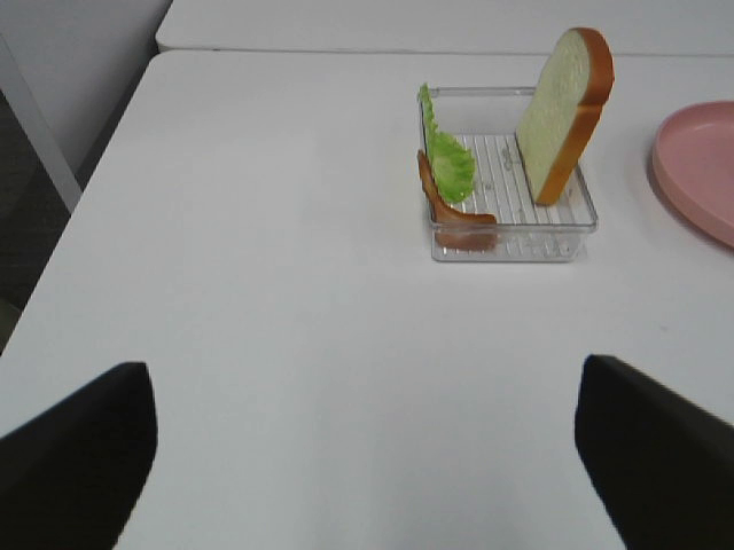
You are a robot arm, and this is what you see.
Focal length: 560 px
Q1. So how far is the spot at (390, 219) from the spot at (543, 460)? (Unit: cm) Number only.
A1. 23.9

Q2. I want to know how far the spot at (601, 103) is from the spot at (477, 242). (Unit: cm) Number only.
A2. 14.4

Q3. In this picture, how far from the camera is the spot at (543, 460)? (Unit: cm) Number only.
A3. 37.3

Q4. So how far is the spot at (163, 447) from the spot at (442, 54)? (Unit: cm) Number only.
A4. 54.4

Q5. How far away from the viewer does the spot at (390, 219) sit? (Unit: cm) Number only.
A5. 51.7

